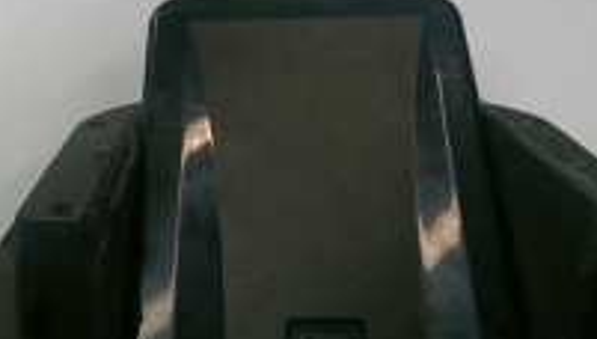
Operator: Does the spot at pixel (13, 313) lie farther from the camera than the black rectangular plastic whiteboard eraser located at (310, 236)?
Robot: no
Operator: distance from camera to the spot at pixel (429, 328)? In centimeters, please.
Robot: About 7.9 cm from the camera.
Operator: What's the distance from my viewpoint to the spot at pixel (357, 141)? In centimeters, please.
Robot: Roughly 9.2 cm from the viewpoint.
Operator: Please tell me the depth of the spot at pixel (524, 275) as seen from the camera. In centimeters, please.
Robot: Around 8.6 cm.
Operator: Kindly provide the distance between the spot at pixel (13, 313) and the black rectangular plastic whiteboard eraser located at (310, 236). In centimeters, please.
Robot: They're about 3.8 cm apart.
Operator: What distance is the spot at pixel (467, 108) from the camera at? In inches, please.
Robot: Roughly 3.8 in.
